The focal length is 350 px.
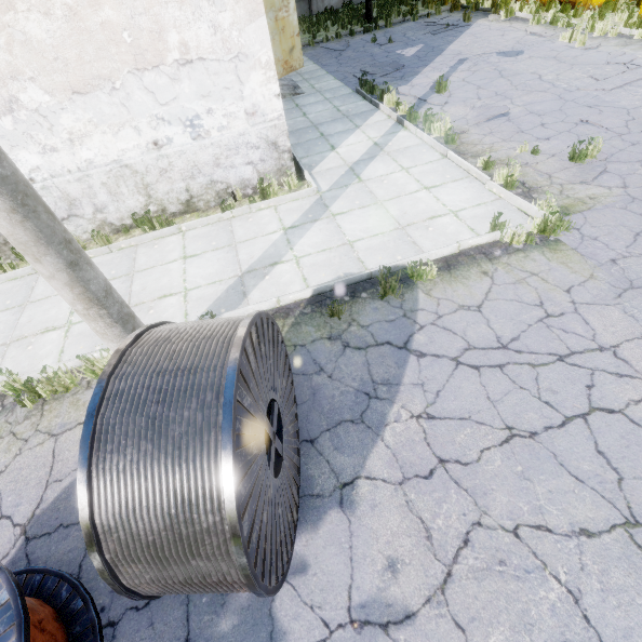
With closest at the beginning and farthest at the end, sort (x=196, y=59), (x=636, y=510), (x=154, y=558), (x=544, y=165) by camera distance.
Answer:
(x=154, y=558) < (x=636, y=510) < (x=196, y=59) < (x=544, y=165)

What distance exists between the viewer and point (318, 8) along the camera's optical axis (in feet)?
79.1

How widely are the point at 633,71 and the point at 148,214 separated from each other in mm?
13125

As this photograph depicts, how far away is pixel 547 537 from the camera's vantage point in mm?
2980

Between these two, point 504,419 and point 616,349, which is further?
point 616,349

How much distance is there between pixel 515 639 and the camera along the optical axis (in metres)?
2.58

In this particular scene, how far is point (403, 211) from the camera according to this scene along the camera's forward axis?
21.9 feet

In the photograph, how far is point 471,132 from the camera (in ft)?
28.1

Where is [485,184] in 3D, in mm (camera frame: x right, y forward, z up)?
(3159, 6779, 2612)

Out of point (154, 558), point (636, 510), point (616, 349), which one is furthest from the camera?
point (616, 349)

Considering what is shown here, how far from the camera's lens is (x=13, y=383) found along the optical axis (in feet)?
15.7

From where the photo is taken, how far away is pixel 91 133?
632 centimetres

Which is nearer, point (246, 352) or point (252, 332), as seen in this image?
point (246, 352)

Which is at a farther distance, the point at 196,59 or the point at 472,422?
the point at 196,59

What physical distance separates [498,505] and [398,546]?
3.33 ft

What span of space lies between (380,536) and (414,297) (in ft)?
10.4

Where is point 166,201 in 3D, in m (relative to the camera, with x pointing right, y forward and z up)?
(-3.33, 7.50, 2.56)

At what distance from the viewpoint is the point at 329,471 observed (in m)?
3.59

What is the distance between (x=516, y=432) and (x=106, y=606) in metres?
4.28

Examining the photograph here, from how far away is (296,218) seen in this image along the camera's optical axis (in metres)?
7.04

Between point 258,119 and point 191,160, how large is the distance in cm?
158

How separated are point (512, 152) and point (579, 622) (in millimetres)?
8034

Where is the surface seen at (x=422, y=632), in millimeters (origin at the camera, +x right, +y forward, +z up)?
(794, 2665, -2461)
